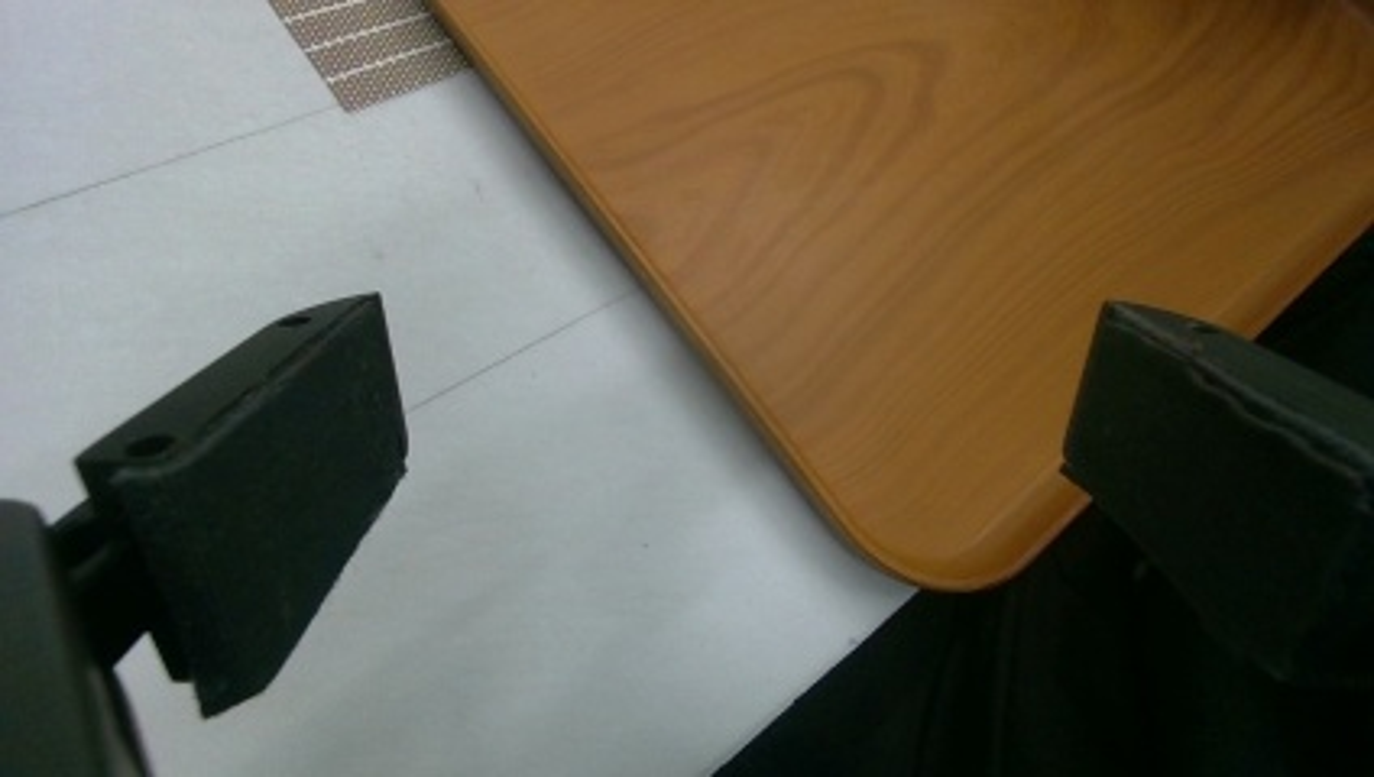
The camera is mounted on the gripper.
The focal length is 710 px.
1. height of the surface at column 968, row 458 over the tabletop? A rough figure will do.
0 millimetres
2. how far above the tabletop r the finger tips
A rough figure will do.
71 millimetres
